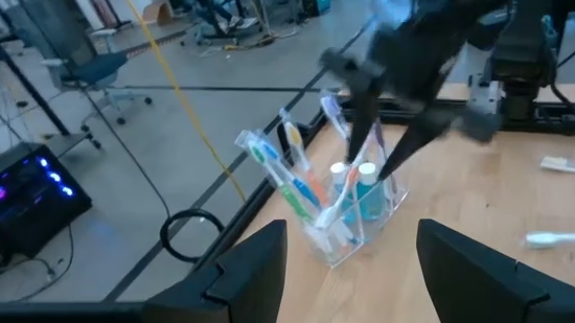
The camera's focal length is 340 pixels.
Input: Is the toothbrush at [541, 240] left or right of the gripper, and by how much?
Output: 25.7 cm right.
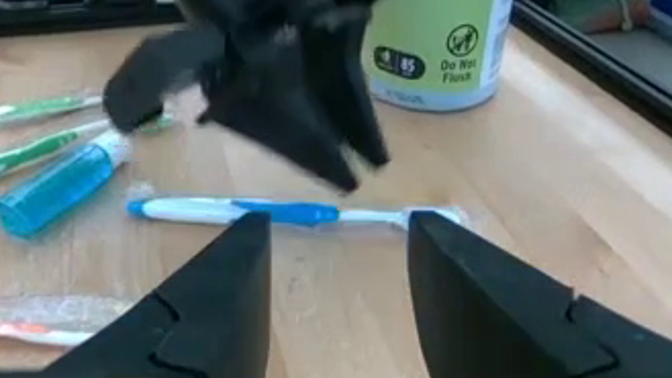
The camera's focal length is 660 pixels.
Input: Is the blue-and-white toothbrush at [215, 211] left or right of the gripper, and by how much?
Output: 4.5 cm left.
